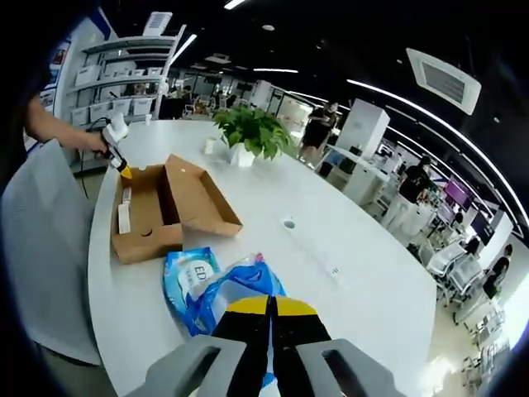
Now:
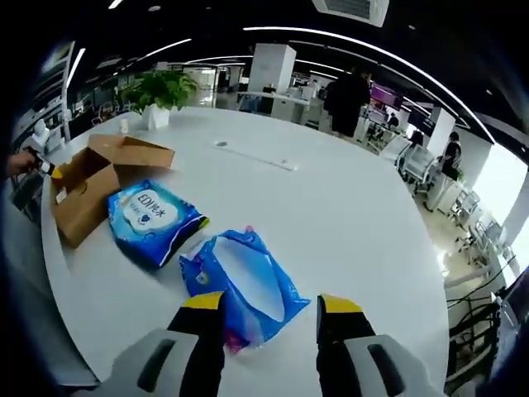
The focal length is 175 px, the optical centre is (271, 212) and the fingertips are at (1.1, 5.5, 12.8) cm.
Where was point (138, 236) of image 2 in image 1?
[184, 305]
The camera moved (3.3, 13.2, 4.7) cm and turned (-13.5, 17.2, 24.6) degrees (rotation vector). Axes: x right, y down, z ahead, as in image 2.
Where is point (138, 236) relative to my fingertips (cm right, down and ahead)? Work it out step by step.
In image 1: (184, 305)
Lens distortion: too large to triangulate
Estimated depth ≈ 18.1 cm
Right of the camera ≈ -17.6 cm
Down from the camera ≈ 3.0 cm
Offset = (right, down, depth) − fingertips = (-17.6, 3.0, 18.1) − (1.1, 5.5, 12.8) = (-18.7, -2.5, 5.3) cm
Between the fingers? no
